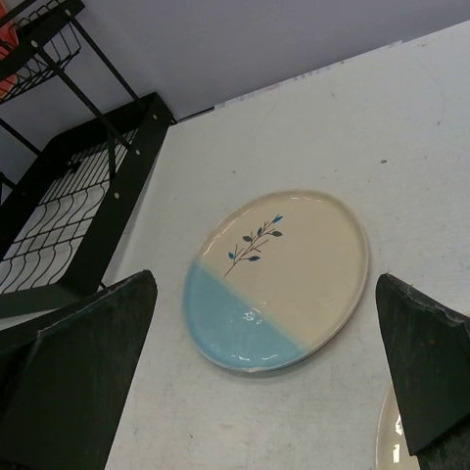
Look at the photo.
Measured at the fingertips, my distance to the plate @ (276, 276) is 24.2 cm.
